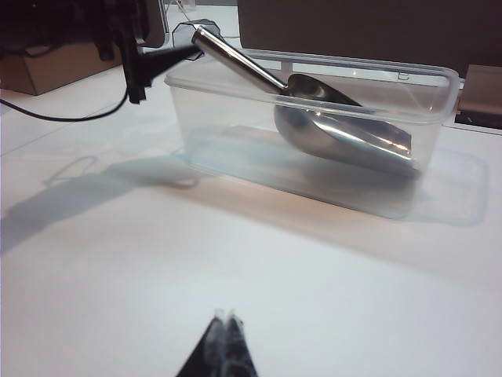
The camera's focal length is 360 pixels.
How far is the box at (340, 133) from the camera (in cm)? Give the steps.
Real size ≈ 26.1 cm
Opposite edges: (177, 116), (434, 144)
Apparent size = √((434 - 177)² + (144 - 116)²) = 259 px
Depth = focal length × real size / apparent size = 360 × 26.1 / 259 = 36.3 cm
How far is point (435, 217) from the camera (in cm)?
33.1
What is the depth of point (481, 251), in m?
0.293
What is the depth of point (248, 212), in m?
0.352
